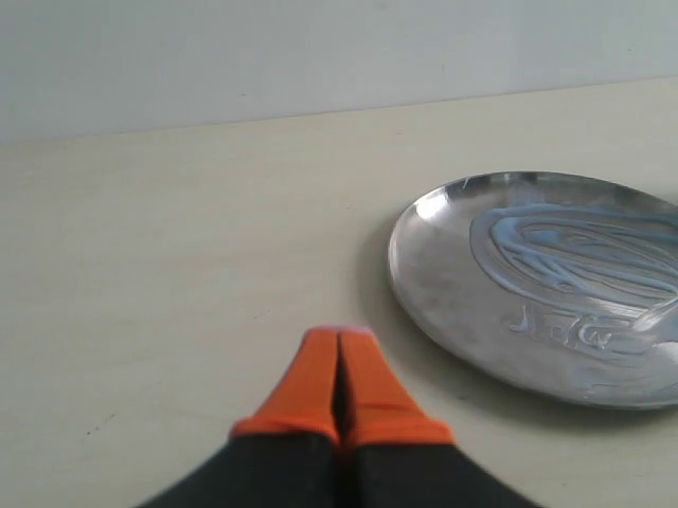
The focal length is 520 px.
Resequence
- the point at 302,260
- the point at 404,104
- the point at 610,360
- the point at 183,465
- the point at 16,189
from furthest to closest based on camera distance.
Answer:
the point at 404,104, the point at 16,189, the point at 302,260, the point at 610,360, the point at 183,465

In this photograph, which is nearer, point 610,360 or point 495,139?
point 610,360

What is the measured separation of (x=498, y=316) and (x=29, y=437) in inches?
11.65

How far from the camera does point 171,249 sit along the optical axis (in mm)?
438

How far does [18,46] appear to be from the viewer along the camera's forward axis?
0.559 metres

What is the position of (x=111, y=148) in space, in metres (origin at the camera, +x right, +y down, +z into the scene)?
(-0.257, -0.093, 0.599)

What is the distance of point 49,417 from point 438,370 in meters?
0.233

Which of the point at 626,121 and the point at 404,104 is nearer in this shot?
the point at 626,121

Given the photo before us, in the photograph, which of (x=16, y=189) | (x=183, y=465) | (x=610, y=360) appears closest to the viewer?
(x=183, y=465)

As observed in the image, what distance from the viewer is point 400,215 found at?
1.430 ft

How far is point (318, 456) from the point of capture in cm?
6.9

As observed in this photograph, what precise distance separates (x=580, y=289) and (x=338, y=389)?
0.325 metres

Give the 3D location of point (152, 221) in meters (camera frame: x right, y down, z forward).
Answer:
(-0.167, -0.008, 0.473)

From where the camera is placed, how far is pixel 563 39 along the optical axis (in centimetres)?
64.8

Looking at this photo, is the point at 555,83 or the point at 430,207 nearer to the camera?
the point at 430,207

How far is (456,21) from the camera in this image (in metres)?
0.616

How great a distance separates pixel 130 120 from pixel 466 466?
635mm

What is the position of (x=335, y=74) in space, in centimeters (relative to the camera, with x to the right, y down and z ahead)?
(-0.2, -18.8, 63.1)

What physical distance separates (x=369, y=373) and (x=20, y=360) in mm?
335

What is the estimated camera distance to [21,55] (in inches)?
22.23

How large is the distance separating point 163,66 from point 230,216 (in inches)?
9.16

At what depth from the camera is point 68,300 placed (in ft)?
1.284

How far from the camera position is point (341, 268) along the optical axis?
1.340 ft
